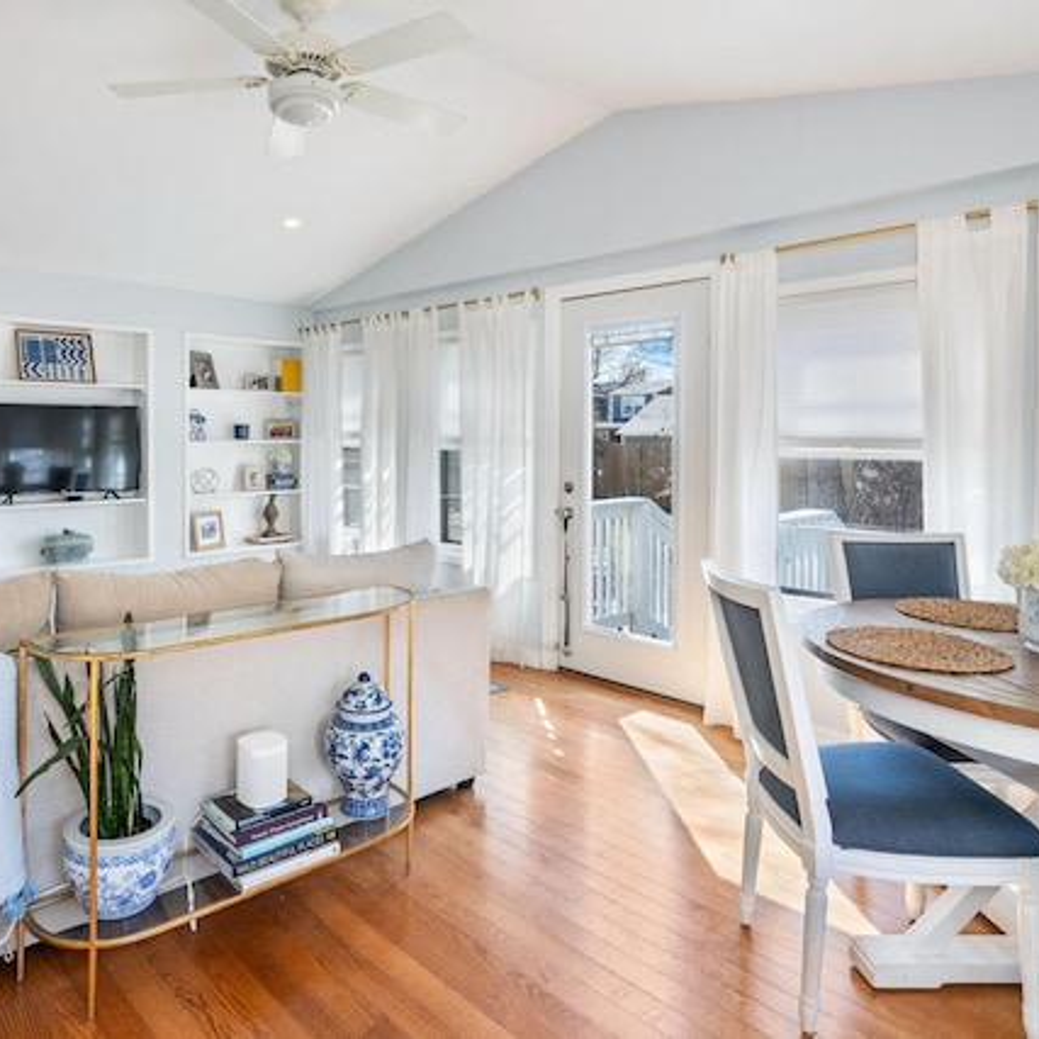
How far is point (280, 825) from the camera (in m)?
2.004
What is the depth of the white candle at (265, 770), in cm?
203.1
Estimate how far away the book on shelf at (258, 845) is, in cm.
199.3
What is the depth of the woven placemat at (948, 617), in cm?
217.6
